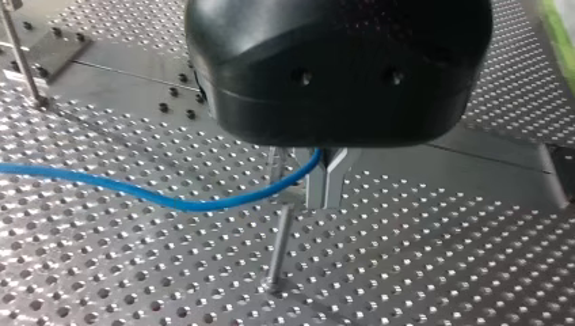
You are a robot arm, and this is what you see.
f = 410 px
How far away does the post at [277, 247] sit from the point where this was shot?
Approximately 29 cm.

Need depth of the spot at pixel [45, 219] from the camera.
I'd estimate 34 cm.

Tell me the distance from the viewpoint to the spot at pixel [551, 59].
About 68 cm from the camera.

What's the length of the vector from the post at [277, 247] to the spot at pixel [551, 59]?
Approximately 63 cm.

For this image, determine the depth of the spot at pixel [113, 136].
The depth is 42 cm.

Who's closer to the camera, the spot at pixel [387, 245] or the spot at pixel [46, 279]?
The spot at pixel [46, 279] is closer.

